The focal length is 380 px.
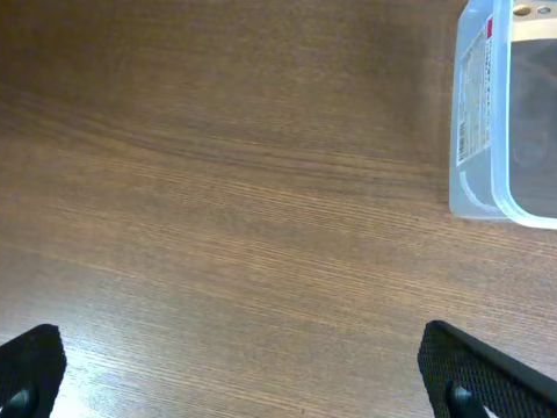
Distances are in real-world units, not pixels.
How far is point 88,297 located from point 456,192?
302 mm

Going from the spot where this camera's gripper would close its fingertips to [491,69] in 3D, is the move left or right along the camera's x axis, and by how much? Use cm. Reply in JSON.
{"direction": "right", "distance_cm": 12.3}

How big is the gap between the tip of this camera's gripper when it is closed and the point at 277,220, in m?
0.210

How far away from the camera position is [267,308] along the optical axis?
297 millimetres

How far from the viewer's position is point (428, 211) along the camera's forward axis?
0.974 feet

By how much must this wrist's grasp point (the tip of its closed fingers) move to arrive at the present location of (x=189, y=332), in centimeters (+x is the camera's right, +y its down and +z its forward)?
(-6.2, 6.6, 20.4)

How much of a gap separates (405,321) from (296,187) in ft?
0.426

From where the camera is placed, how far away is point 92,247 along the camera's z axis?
0.311 m

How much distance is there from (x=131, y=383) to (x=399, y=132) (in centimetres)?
29.5

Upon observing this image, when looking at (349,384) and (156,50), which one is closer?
(349,384)

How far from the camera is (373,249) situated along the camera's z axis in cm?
29.6

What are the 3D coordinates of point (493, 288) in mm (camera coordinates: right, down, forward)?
(156, 58, 288)

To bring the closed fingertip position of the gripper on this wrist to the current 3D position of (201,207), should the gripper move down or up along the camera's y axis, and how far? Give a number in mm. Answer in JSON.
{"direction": "up", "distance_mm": 35}

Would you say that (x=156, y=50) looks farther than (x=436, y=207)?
Yes

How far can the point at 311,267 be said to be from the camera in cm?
29.8

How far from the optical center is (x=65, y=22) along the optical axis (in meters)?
0.337

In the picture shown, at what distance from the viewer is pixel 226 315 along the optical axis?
29.8 cm

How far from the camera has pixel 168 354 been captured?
298 millimetres

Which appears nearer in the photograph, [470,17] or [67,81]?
[470,17]

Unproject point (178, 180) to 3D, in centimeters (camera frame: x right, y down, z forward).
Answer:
(-8.5, -2.4, 31.2)

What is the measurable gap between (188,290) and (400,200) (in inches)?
7.18

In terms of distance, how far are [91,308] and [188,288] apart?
0.088 metres

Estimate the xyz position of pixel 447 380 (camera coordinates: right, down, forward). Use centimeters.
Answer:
(3.8, 3.8, 8.7)

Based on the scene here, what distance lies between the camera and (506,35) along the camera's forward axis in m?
0.207

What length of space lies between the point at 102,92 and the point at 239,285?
21.0cm
